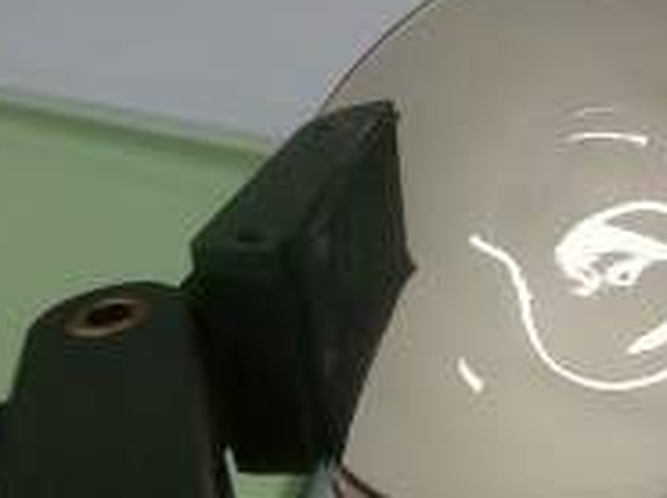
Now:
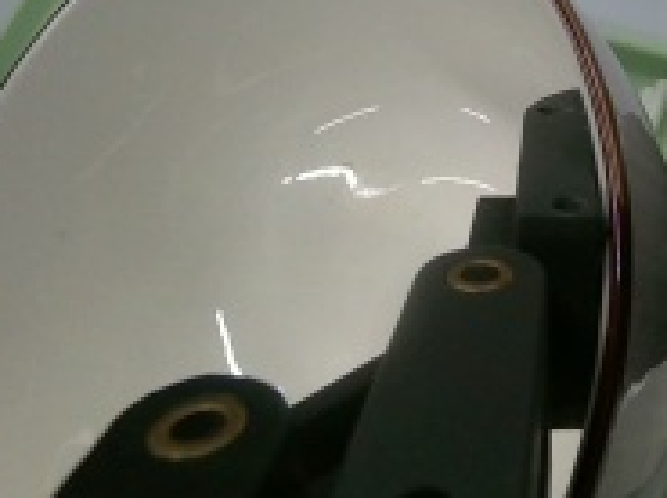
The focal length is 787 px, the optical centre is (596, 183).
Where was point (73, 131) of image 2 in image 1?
out of view
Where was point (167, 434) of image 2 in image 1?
on the gripper
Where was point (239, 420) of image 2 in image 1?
on the gripper
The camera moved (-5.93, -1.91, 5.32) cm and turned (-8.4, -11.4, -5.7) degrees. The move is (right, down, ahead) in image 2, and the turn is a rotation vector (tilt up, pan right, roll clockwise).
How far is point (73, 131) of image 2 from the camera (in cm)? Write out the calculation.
Same point in image 1: out of view, so can't triangulate
Depth by eye ≈ 16.9 cm
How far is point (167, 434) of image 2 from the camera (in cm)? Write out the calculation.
Same point in image 1: it moves with the camera, so can't triangulate
Depth by eye ≈ 5.8 cm
